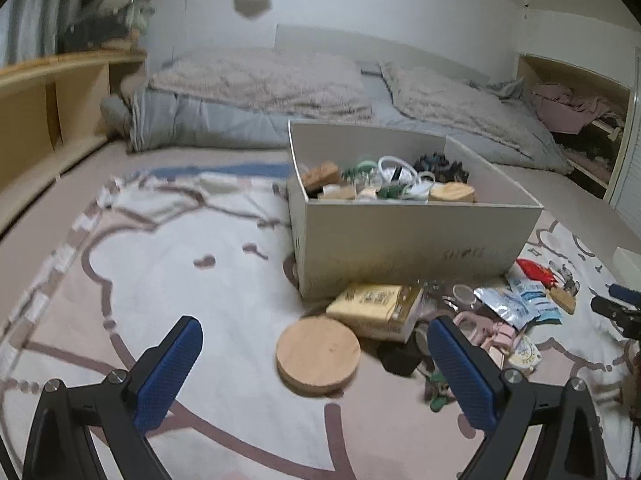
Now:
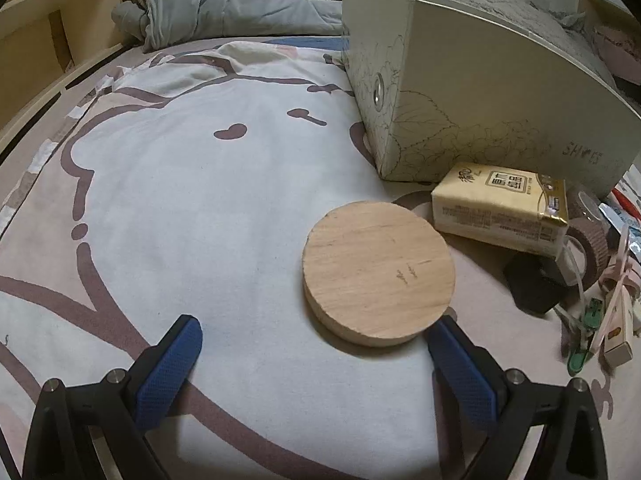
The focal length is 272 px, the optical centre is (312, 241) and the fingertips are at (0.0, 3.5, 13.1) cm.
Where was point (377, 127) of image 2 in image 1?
[299, 265]
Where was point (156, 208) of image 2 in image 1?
[164, 317]
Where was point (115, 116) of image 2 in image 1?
[119, 234]
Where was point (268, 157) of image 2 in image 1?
[230, 284]
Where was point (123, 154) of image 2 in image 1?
[132, 273]
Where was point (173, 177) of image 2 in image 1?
[171, 296]
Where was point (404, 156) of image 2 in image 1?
[314, 285]
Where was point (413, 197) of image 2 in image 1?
[321, 309]
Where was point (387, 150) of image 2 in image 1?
[303, 281]
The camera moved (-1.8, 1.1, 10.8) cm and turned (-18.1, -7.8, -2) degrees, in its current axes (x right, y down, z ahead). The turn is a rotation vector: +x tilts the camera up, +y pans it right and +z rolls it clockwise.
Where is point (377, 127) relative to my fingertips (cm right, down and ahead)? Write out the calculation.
Match in image 1: (299, 265)
Lens distortion: too large to triangulate
Estimated depth ≈ 16.3 cm
Right of the camera ≈ 4.3 cm
Down from the camera ≈ -7.5 cm
Offset = (right, down, depth) − fingertips = (4.3, -7.5, 16.3) − (0.0, 3.5, 13.1) = (4.3, -11.0, 3.2) cm
Between the fingers? no
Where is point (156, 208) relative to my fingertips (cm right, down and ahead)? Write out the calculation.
Match in image 1: (164, 317)
Lens distortion: too large to triangulate
Estimated depth ≈ 13.6 cm
Right of the camera ≈ -8.9 cm
Down from the camera ≈ -1.9 cm
Offset = (right, down, depth) − fingertips = (-8.9, -1.9, 13.6) − (0.0, 3.5, 13.1) = (-8.9, -5.4, 0.5) cm
Between the fingers? no
